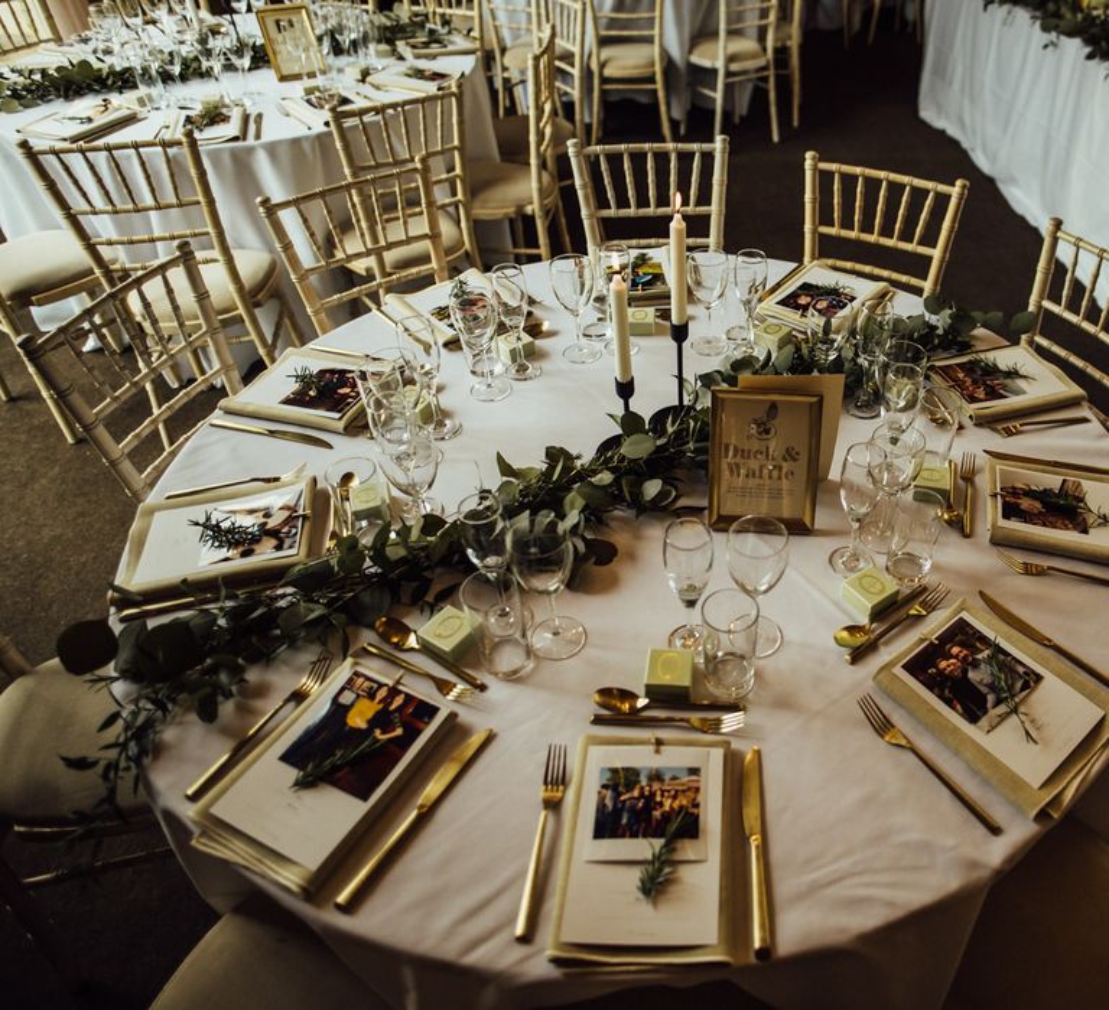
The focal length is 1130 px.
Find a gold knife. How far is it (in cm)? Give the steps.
Pixel: (757, 853)
Edge pixels: (751, 748), (761, 960)
Size in the image = sqrt((761 - 751)**2 + (960 - 748)**2) = 212 px
Real size ~ 17.9 cm
Distance = focal length * real size / size in the image = 1130 * 17.9 / 212 = 95.4 cm
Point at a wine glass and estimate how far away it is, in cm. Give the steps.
Pixel: (546, 579)
Edge pixels: (533, 517), (562, 658)
Size in the image = sqrt((562 - 533)**2 + (658 - 517)**2) = 144 px
Real size ~ 14.1 cm
Distance = focal length * real size / size in the image = 1130 * 14.1 / 144 = 110.6 cm
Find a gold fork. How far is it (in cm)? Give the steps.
Pixel: (549, 804)
Edge pixels: (520, 941), (560, 743)
Size in the image = sqrt((560 - 520)**2 + (941 - 743)**2) = 202 px
Real size ~ 17.9 cm
Distance = focal length * real size / size in the image = 1130 * 17.9 / 202 = 100.1 cm
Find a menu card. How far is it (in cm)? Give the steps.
Pixel: (319, 778)
Edge pixels: (230, 859), (415, 691)
Size in the image = sqrt((415 - 230)**2 + (859 - 691)**2) = 250 px
Real size ~ 22.5 cm
Distance = focal length * real size / size in the image = 1130 * 22.5 / 250 = 101.7 cm
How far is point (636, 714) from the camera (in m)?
1.059
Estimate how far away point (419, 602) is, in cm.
118.6
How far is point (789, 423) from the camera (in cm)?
117.7
